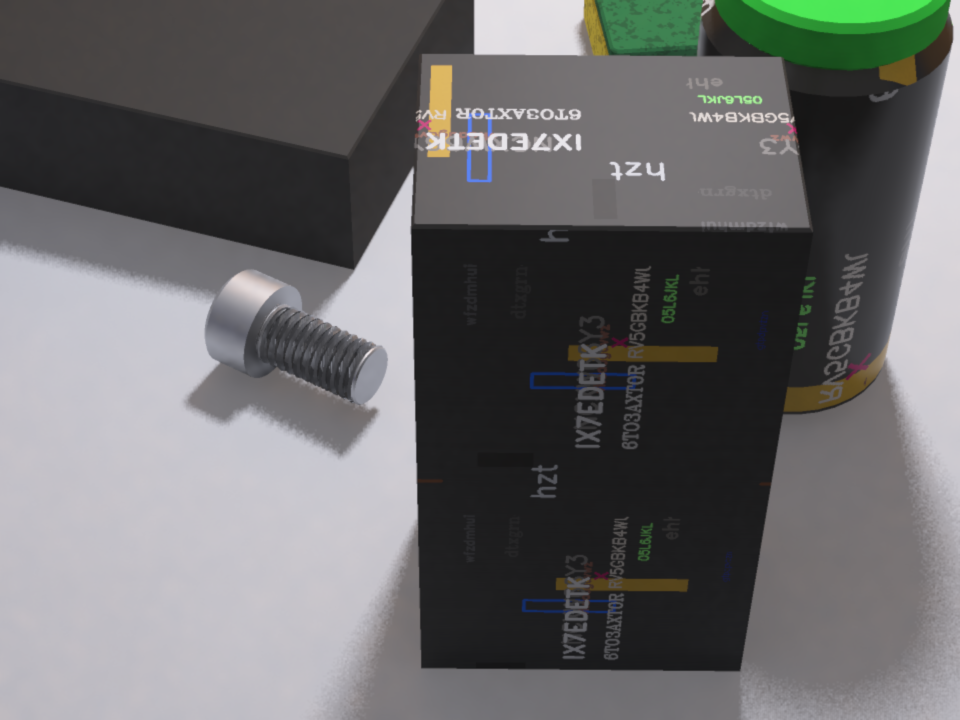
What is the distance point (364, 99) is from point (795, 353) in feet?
0.546

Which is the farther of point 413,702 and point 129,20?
point 129,20

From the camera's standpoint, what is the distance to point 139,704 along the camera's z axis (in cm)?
54.0

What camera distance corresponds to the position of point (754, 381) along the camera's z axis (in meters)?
0.467

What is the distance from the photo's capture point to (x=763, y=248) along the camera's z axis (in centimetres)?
43.8

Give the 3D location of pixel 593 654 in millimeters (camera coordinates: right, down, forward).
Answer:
(31, 80, 543)

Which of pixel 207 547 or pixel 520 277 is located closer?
pixel 520 277

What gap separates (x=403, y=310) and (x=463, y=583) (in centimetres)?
15.0

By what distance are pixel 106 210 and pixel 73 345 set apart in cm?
6.5

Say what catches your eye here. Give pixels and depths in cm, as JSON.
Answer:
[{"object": "box", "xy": [599, 353], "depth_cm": 46.1}]

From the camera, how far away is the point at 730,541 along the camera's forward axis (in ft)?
1.668

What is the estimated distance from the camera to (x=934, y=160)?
707 mm

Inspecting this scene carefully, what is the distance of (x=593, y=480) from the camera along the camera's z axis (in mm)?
492

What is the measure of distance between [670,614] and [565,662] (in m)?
0.035

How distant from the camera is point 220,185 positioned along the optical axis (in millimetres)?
656

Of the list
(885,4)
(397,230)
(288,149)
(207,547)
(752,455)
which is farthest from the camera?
(397,230)

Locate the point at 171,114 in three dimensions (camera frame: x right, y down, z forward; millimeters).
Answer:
(-100, -80, 644)

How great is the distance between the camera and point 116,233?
67.6 cm
